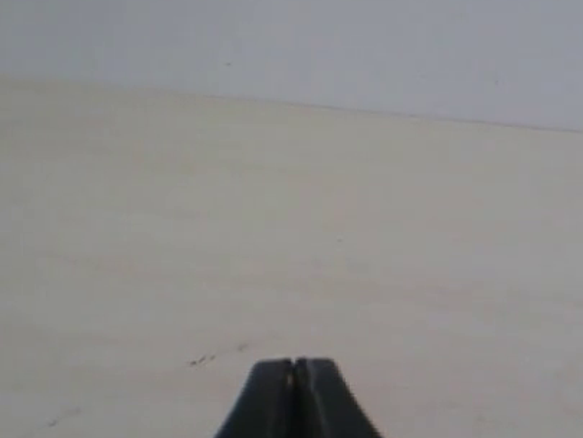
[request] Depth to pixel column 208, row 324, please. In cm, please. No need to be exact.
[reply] About 40 cm
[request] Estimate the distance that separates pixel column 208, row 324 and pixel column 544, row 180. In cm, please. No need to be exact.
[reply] About 34 cm
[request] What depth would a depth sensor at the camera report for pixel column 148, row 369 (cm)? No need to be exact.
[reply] About 37 cm
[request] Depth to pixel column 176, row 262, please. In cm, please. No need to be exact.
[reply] About 45 cm
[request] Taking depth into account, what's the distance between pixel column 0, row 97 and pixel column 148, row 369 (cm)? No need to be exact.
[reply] About 36 cm
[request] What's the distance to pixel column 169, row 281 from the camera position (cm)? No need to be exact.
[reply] About 43 cm
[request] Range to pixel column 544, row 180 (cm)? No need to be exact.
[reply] About 60 cm
